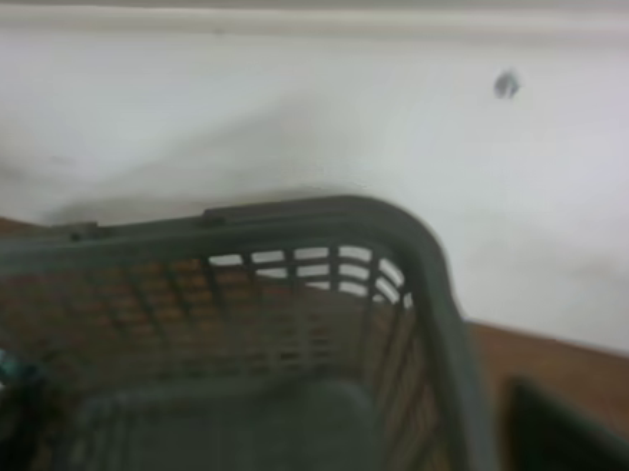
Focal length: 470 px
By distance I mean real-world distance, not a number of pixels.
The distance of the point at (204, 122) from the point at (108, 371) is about 302 millimetres.
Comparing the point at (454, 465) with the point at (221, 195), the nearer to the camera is the point at (454, 465).
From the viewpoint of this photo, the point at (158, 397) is 530 millimetres away.
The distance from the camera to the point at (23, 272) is 382 millimetres.
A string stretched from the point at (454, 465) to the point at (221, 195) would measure 396 millimetres.
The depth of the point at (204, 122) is 477 millimetres.
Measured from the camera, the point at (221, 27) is 391 millimetres away.
